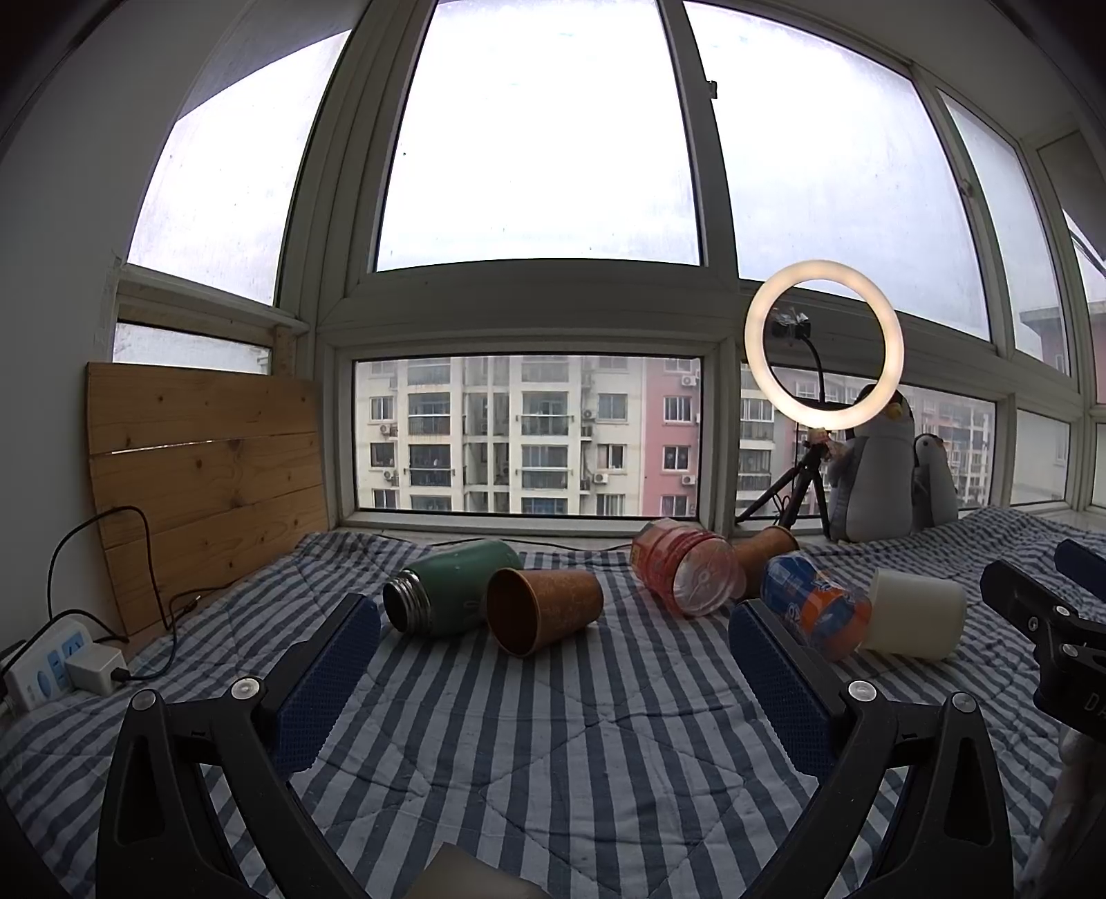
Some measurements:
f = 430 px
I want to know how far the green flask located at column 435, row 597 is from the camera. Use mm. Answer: Roughly 327 mm
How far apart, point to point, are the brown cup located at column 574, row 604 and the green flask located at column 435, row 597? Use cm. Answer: Roughly 11.3 cm
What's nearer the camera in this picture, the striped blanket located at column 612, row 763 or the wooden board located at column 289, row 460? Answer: The striped blanket
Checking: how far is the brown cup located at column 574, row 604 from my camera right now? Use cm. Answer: Roughly 33.2 cm
